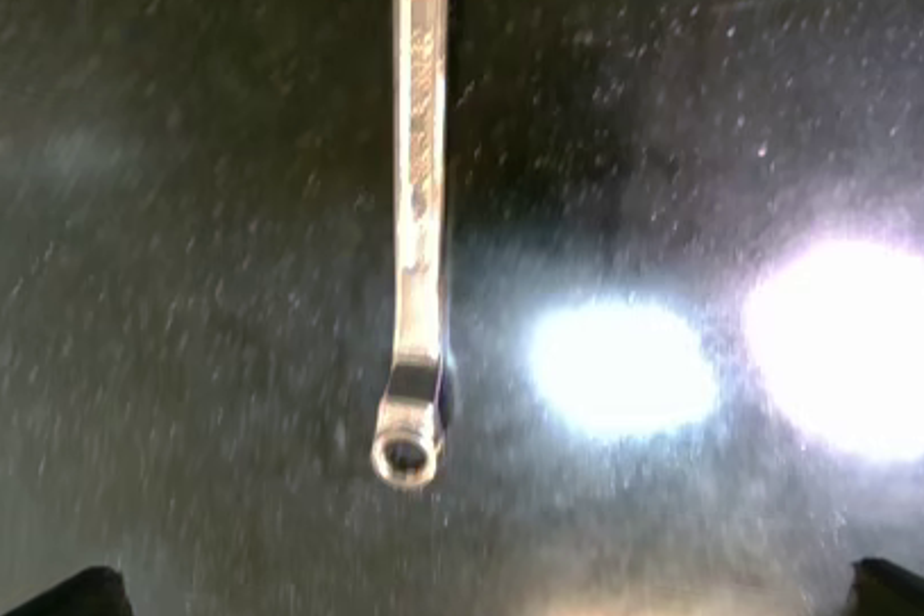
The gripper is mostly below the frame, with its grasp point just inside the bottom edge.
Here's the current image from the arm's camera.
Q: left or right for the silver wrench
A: Left
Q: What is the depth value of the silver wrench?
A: 18.7 centimetres
